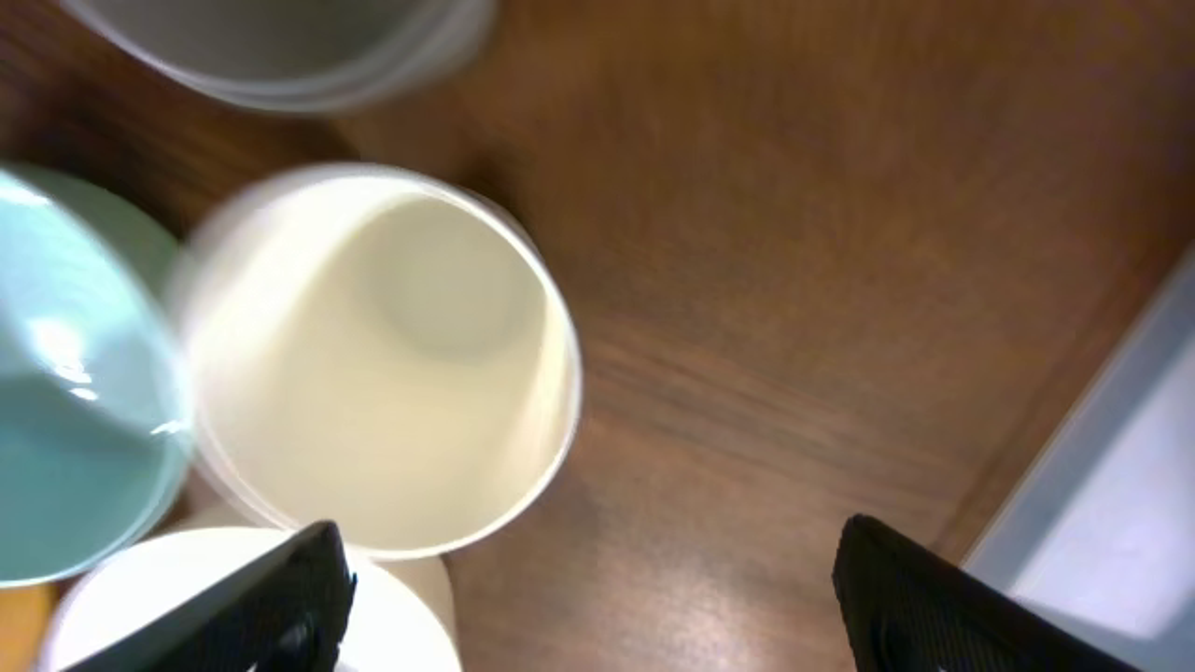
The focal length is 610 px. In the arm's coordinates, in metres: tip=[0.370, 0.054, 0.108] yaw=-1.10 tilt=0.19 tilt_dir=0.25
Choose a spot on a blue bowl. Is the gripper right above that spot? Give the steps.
Blue bowl: pixel (94, 391)
Where the gripper would land: (583, 343)
Error right in the image ≈ -0.165 m
Error up in the image ≈ -0.015 m
Image right, in the arm's axes = (cos(yaw), sin(yaw)) = (cos(-1.10), sin(-1.10)) = (0.454, -0.891)
Image up, in the arm's axes = (-sin(yaw), cos(yaw)) = (0.891, 0.454)
Move = error right × image right + error up × image up = -0.165 × (0.454, -0.891) + (-0.015) × (0.891, 0.454) = (-0.088, 0.140) m
New position = tip + move = (0.370, 0.054) + (-0.088, 0.140) = (0.282, 0.194) m
Length of the move = √((-0.088)² + 0.140²) = 0.165 m
Lined up (within 0.02 m)? 0.165 ≥ 0.02, so no
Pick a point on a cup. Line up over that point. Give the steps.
Cup: pixel (379, 335)
Where the gripper would land: (583, 343)
Error right in the image ≈ -0.065 m
Error up in the image ≈ 0.007 m
Image right, in the arm's axes = (cos(yaw), sin(yaw)) = (cos(-1.10), sin(-1.10)) = (0.454, -0.891)
Image up, in the arm's axes = (-sin(yaw), cos(yaw)) = (0.891, 0.454)
Move = error right × image right + error up × image up = -0.065 × (0.454, -0.891) + 0.007 × (0.891, 0.454) = (-0.023, 0.061) m
New position = tip + move = (0.370, 0.054) + (-0.023, 0.061) = (0.347, 0.115) m
Length of the move = √((-0.023)² + 0.061²) = 0.065 m
Lined up before moving (within 0.02 m)? 0.065 ≥ 0.02, so no
